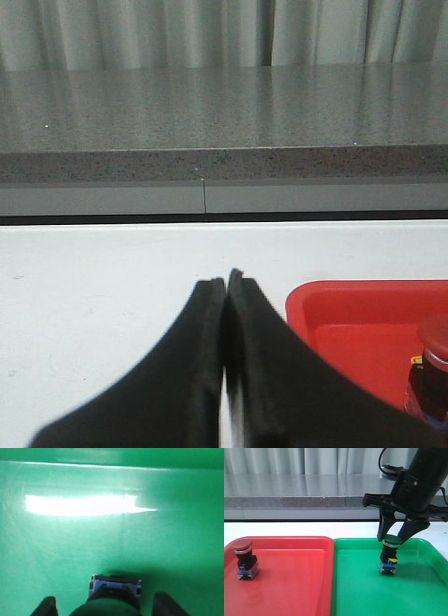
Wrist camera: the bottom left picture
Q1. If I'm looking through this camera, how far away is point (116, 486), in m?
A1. Somewhere near 0.184 metres.

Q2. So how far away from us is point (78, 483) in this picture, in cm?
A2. Approximately 18.8 centimetres.

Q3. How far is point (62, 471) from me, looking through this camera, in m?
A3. About 0.189 metres from the camera.

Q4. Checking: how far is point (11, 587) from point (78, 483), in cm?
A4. Somewhere around 8.6 centimetres.

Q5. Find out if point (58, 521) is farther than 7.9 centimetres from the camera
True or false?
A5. True.

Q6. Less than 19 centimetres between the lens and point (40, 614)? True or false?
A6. True.

